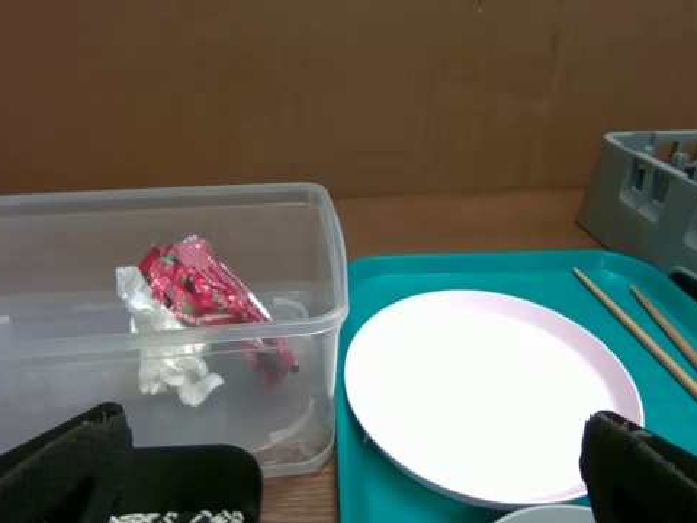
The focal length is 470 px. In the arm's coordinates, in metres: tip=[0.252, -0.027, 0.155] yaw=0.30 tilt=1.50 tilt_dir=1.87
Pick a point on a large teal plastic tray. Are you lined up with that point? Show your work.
Large teal plastic tray: pixel (384, 496)
Spot straight below the gripper: below the image
Offset right in the image: about 0.018 m
Offset up in the image: about 0.093 m
Image right, in the arm's axes = (cos(yaw), sin(yaw)) = (cos(0.30), sin(0.30)) = (0.955, 0.296)
Image up, in the arm's axes = (-sin(yaw), cos(yaw)) = (-0.296, 0.955)
Move = offset right * image right + offset up * image up = 0.018 * (0.955, 0.296) + 0.093 * (-0.296, 0.955) = (-0.010, 0.094) m
Target = tip + move = (0.252, -0.027) + (-0.010, 0.094) = (0.242, 0.067) m
Length of the move = sqrt((-0.010)^2 + 0.094^2) = 0.095 m
Lined up (within 0.02 m)? 0.095 >= 0.02, so no
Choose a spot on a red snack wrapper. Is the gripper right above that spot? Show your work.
Red snack wrapper: pixel (193, 284)
Spot straight below the gripper: below the image
Offset right in the image: about -0.106 m
Offset up in the image: about 0.197 m
Image right, in the arm's axes = (cos(yaw), sin(yaw)) = (cos(0.30), sin(0.30)) = (0.955, 0.296)
Image up, in the arm's axes = (-sin(yaw), cos(yaw)) = (-0.296, 0.955)
Move = offset right * image right + offset up * image up = -0.106 * (0.955, 0.296) + 0.197 * (-0.296, 0.955) = (-0.160, 0.157) m
Target = tip + move = (0.252, -0.027) + (-0.160, 0.157) = (0.092, 0.130) m
Length of the move = sqrt((-0.160)^2 + 0.157^2) = 0.224 m
Lined up (within 0.02 m)? 0.224 >= 0.02, so no
